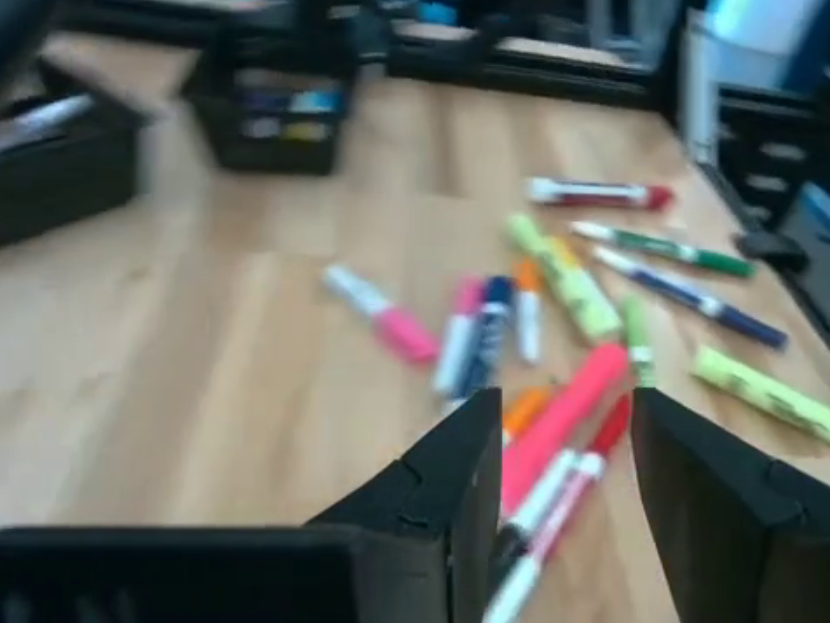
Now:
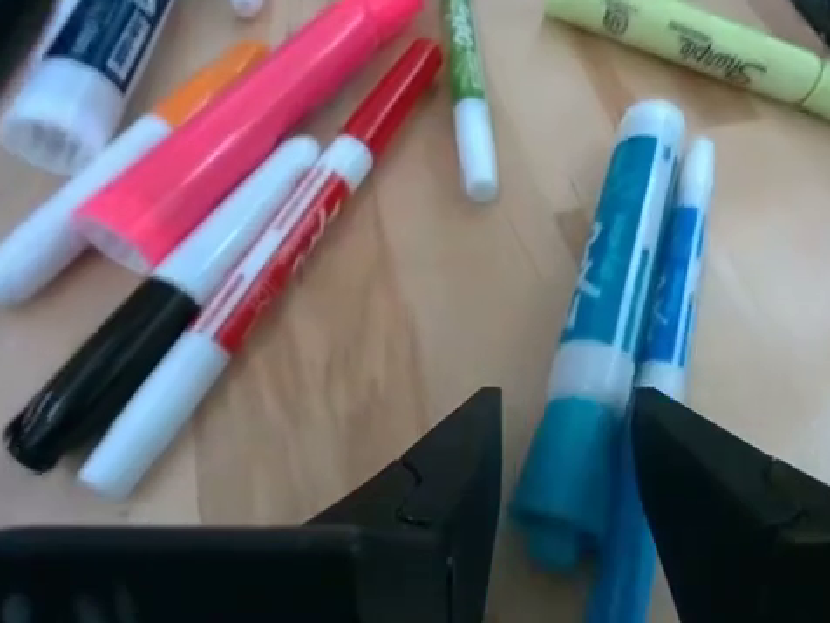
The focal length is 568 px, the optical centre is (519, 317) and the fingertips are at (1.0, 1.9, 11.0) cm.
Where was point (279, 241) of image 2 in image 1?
[564, 511]
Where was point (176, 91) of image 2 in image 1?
[507, 415]
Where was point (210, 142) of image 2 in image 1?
[530, 451]
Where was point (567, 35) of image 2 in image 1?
[705, 389]
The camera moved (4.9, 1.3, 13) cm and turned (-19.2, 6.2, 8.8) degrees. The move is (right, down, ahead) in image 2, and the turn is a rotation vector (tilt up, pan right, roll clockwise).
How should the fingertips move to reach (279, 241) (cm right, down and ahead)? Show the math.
Same point in image 1: (564, 511)
Lens distortion: small
Without the rotation = (564, 511) rotated by (19.2, -6.2, -8.8) degrees = (515, 310)
Disparity in x = 515 - 279 = 236 px
Pixels from centre = 515 - 519 = -4 px
Depth = (focal length · move right - pixels from centre · move ahead) / disparity = (568 · 4.9 - (-4) · 13) / 236 = (2783.2 - (-52)) / 236 = 2835.2 / 236 = 12.0 cm
Right of the camera = (x - centre x) · depth / focal length = (279 - 519) · 12.0 / 568 = -5.1 cm
Down from the camera = (y - centre y) · depth / focal length = (241 - 317) · 12.0 / 568 = -1.6 cm
From the fingertips = (right, down, depth) - fingertips = (-5.1, -1.6, 12.0) - (1.0, 1.9, 11.0) = (-6.1, -3.5, 1.0) cm
Between the fingers? no
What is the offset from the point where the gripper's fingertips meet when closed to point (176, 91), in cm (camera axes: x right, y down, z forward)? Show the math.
Same point in image 1: (507, 415)
Lens distortion: small
Without the rotation = (507, 415) rotated by (19.2, -6.2, -8.8) degrees = (445, 229)
Disparity in x = 445 - 176 = 269 px
Pixels from centre = 445 - 519 = -74 px
Depth = (focal length · move right - pixels from centre · move ahead) / disparity = (568 · 4.9 - (-74) · 13) / 269 = (2783.2 - (-962)) / 269 = 3745.2 / 269 = 13.9 cm
Right of the camera = (x - centre x) · depth / focal length = (176 - 519) · 13.9 / 568 = -8.4 cm
Down from the camera = (y - centre y) · depth / focal length = (91 - 317) · 13.9 / 568 = -5.5 cm
From the fingertips = (right, down, depth) - fingertips = (-8.4, -5.5, 13.9) - (1.0, 1.9, 11.0) = (-9.4, -7.4, 2.9) cm
Between the fingers? no
